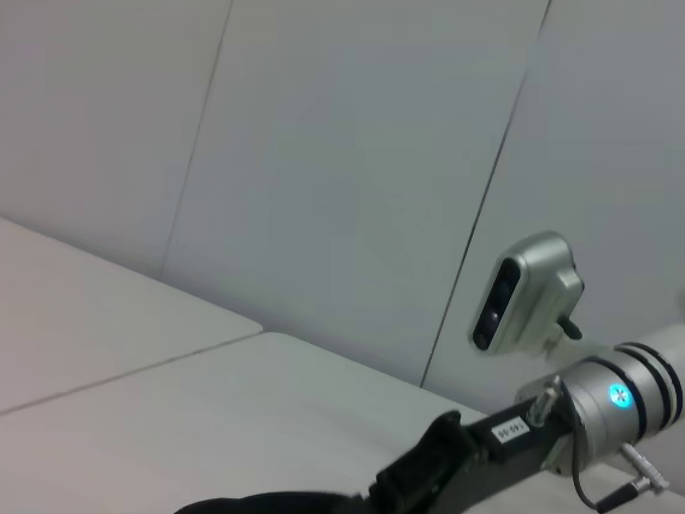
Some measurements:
Along the camera's viewing axis, the spot at 240,410 is 61.8 cm out.
From the viewpoint of this photo, the spot at 568,79 is 77.4 cm away.
Comparing the spot at 270,180 with the spot at 660,197, the nearer to the camera is the spot at 660,197.
The camera is separated from the spot at 228,331 by 82.0 cm.
Between the spot at 176,80 and the spot at 675,91, the one more in the foreground is the spot at 675,91.
